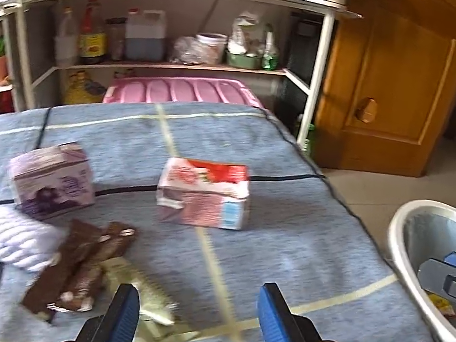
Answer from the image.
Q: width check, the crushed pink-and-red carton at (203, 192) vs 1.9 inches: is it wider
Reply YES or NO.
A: YES.
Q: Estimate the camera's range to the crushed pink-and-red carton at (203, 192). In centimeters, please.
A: The depth is 24.1 centimeters.
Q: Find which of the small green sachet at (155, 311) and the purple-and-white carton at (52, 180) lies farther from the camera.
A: The farther one is the purple-and-white carton.
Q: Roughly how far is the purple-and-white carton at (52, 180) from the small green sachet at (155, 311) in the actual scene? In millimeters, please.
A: approx 142 millimeters
